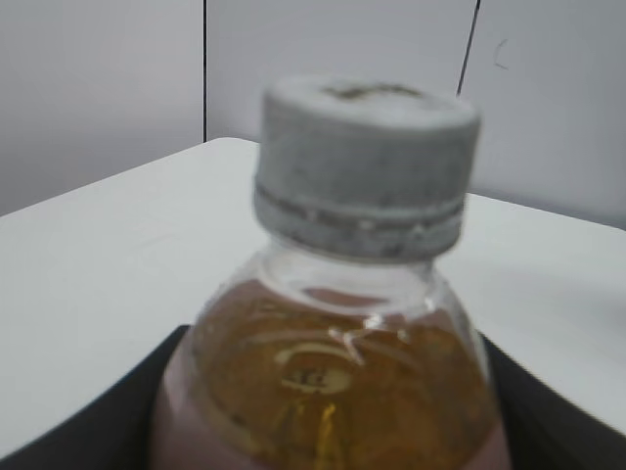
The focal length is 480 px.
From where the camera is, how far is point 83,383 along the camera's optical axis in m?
0.287

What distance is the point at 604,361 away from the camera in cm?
35.8

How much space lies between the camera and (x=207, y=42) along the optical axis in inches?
30.69

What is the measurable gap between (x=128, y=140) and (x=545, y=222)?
0.581 metres

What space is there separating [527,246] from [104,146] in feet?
1.846

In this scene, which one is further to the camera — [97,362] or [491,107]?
[491,107]

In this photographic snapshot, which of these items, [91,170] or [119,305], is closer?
[119,305]

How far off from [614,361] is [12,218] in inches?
20.62

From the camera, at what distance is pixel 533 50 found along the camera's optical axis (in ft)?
1.905

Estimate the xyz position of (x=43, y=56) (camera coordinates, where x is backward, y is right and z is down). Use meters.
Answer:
(-0.564, -0.313, -0.189)

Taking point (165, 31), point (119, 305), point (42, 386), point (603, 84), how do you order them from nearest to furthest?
point (42, 386) < point (119, 305) < point (603, 84) < point (165, 31)

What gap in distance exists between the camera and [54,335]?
1.051 ft

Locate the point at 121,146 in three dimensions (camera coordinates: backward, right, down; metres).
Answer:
(-0.707, -0.279, -0.106)

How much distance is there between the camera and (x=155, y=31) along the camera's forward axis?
0.692 metres

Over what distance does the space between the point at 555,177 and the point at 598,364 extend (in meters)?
0.333

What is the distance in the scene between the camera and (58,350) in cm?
30.9

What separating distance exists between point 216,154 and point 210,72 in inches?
7.10

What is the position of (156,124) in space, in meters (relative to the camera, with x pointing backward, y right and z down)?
(-0.749, -0.243, -0.146)

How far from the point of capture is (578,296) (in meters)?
0.438

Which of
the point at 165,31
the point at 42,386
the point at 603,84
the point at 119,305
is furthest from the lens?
the point at 165,31

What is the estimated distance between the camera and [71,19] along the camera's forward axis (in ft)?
1.910

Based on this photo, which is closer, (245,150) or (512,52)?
(512,52)

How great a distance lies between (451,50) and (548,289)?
0.330 metres
